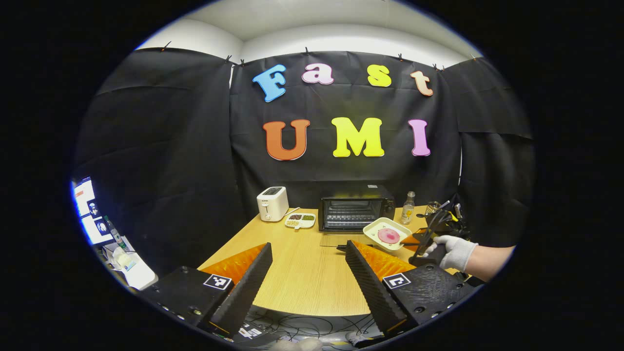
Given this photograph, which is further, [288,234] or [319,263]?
[288,234]

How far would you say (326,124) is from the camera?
3.073 feet

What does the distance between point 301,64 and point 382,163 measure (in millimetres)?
990

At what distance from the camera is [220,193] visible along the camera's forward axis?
83.5cm

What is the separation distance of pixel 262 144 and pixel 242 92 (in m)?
0.468

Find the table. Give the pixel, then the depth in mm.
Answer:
(302, 272), 412 mm

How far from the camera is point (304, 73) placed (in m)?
0.854

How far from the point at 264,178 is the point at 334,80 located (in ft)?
2.981

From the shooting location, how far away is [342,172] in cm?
95.4

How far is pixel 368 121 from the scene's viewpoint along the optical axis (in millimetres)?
899

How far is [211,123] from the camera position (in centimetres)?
73.7

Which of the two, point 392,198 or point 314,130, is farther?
point 314,130

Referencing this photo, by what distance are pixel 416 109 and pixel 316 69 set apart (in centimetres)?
78.0

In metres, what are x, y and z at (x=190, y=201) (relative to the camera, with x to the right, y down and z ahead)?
(-0.638, 0.132, 0.640)

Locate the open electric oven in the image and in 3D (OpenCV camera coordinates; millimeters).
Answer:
(357, 214), at (228, 197, 728)

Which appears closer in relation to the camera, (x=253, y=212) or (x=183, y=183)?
(x=183, y=183)

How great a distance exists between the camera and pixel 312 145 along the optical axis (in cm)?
96.0

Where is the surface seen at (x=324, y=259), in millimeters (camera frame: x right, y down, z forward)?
(47, 319, 477)

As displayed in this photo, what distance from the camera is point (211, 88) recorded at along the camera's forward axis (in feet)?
2.187
